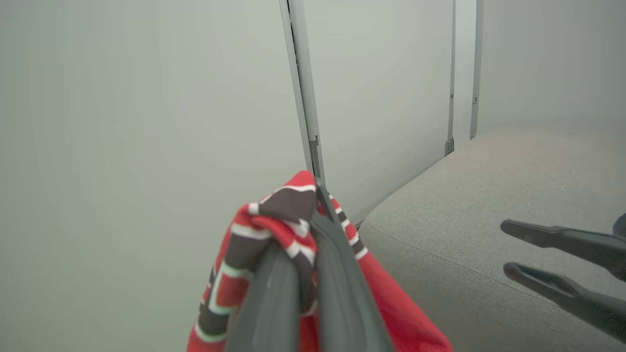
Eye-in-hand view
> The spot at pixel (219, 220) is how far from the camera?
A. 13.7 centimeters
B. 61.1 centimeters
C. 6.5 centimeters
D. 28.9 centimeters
B.
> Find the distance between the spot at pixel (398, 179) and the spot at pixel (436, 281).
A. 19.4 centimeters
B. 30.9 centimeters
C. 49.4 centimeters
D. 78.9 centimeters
D.
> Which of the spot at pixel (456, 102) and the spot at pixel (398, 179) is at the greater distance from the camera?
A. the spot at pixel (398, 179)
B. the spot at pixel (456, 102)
B.
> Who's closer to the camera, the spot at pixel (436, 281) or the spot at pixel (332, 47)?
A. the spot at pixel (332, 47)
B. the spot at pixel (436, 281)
B.
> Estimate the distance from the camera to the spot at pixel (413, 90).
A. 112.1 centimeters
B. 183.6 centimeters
A.
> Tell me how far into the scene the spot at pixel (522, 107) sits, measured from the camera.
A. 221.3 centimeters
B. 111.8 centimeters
B.
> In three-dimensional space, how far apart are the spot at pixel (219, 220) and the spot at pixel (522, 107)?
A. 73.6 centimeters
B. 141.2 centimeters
B.
